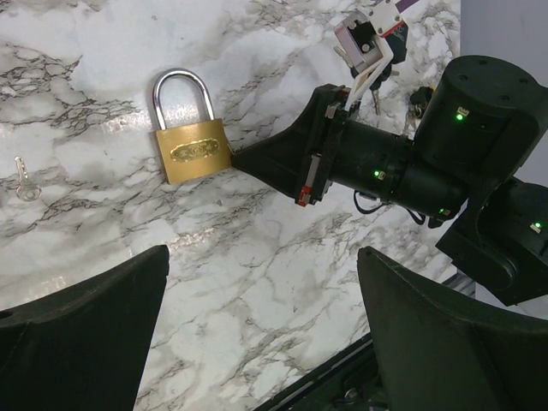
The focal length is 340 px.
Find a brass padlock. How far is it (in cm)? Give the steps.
Pixel: (194, 150)
Opposite edges: (172, 69), (202, 175)
Span in pixels = √((202 - 172)² + (175 - 69)²) = 110 px
Physical span ≈ 9.9 cm
Depth = focal length × physical span / span in pixels = 340 × 9.9 / 110 = 30.6 cm
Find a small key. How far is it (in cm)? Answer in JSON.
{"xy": [29, 192], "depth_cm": 26.0}
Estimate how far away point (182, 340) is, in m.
0.355
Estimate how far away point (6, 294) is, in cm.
26.1
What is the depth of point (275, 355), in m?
0.433
